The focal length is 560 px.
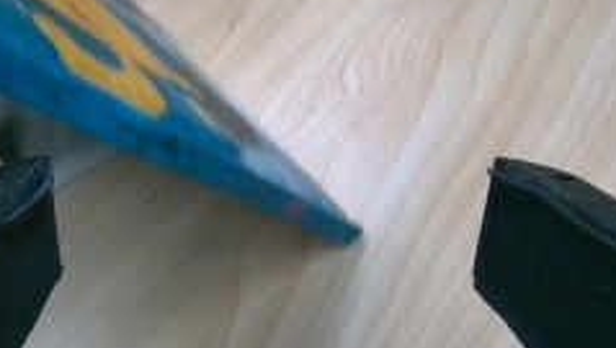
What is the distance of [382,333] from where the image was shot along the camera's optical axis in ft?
0.61

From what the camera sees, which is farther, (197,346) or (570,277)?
(197,346)

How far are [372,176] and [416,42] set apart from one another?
0.254 ft

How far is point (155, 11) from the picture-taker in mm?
296

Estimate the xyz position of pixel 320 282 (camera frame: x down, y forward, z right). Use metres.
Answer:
(0.038, 0.197, 0.004)

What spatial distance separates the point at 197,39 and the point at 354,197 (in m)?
0.12

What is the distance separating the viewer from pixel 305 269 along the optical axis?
200mm

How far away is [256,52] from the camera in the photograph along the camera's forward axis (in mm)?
270

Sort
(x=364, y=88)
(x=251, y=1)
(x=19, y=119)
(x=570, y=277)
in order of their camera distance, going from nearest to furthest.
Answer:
1. (x=570, y=277)
2. (x=19, y=119)
3. (x=364, y=88)
4. (x=251, y=1)

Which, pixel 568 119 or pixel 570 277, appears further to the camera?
pixel 568 119

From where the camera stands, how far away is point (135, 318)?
191 mm

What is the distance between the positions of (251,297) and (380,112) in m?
0.10

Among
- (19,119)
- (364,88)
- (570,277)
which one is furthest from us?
(364,88)

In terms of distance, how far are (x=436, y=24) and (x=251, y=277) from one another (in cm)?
15.1

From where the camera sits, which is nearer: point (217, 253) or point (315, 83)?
point (217, 253)

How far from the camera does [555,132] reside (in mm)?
231

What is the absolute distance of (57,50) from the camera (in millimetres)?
95

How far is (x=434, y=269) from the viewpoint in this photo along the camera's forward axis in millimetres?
198

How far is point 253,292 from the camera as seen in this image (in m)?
0.20

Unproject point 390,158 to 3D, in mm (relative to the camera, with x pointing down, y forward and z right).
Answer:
(-6, 228, 31)

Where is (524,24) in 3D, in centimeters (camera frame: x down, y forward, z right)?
(-6.6, 26.8, 9.5)

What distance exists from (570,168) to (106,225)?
0.581ft

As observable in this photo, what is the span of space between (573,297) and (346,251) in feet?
0.39
